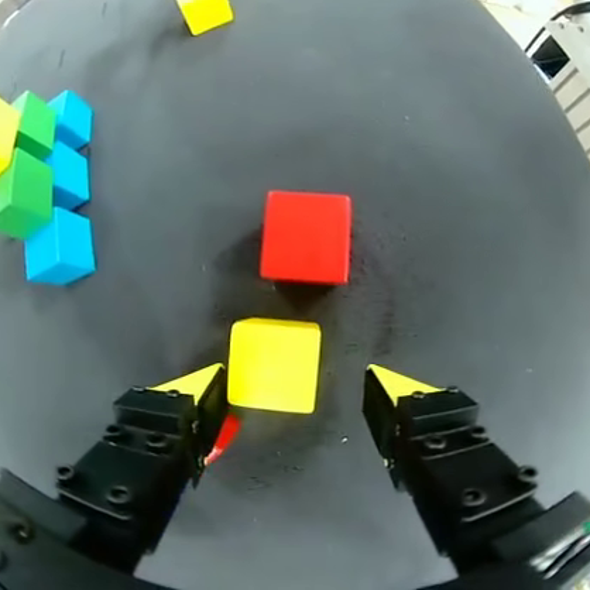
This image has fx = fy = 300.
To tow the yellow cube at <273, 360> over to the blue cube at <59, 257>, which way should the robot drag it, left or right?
Left
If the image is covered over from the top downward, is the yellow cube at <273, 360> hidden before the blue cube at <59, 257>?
No
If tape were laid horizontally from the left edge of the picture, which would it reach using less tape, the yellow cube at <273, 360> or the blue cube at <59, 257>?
The blue cube
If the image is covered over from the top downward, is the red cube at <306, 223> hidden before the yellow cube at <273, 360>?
Yes
